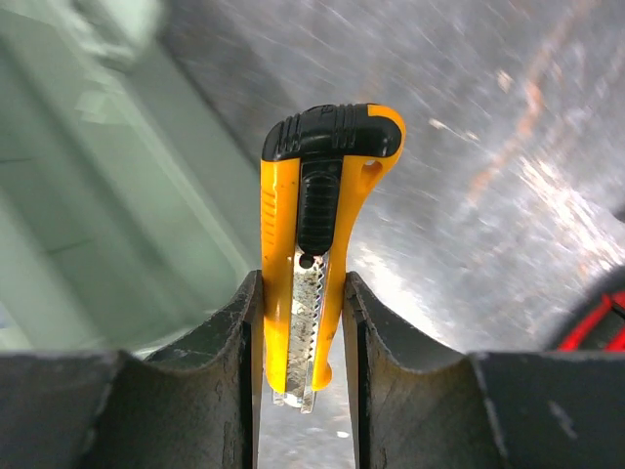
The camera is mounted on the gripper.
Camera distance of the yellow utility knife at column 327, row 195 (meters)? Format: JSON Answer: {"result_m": 0.11}
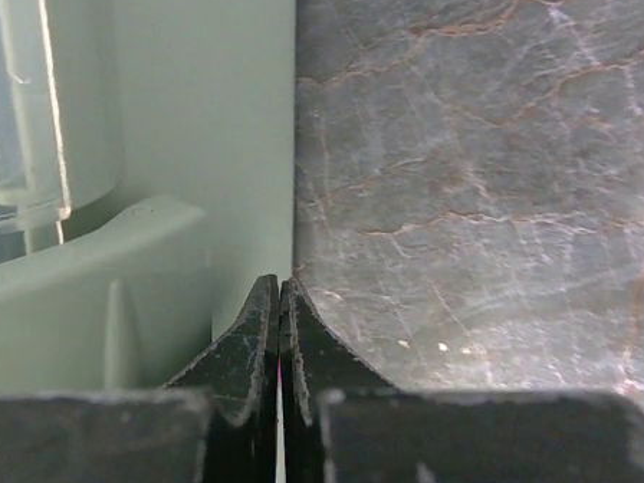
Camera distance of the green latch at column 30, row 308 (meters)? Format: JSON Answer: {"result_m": 0.08}
